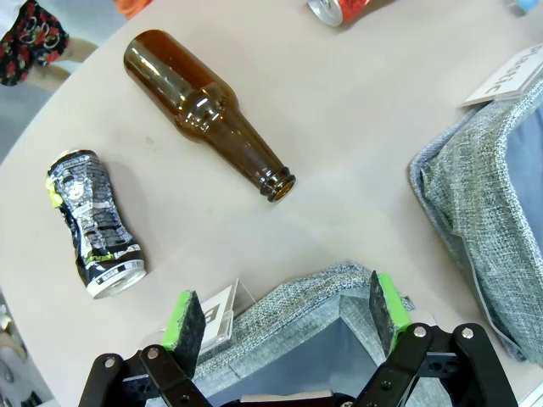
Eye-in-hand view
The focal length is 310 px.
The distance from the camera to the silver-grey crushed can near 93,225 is 9 inches.
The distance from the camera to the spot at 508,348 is 7 inches.
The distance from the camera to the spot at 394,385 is 3 inches.
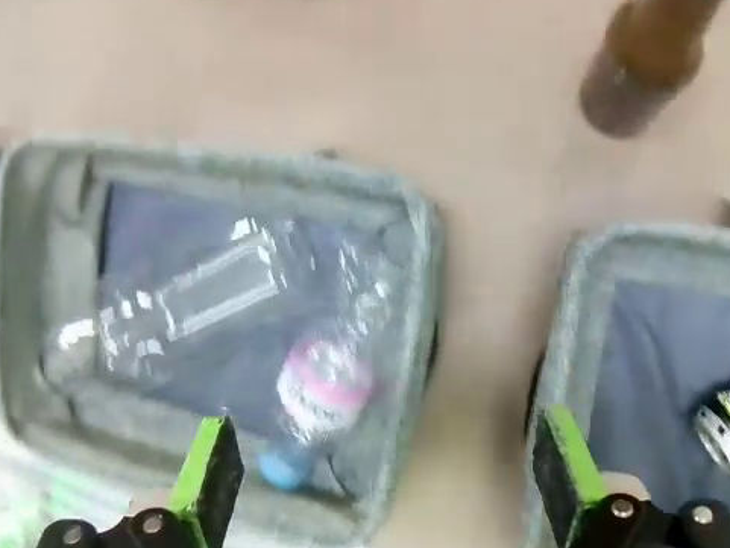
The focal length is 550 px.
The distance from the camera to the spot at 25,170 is 13 inches.
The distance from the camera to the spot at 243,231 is 15 inches.
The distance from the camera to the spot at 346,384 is 12 inches.
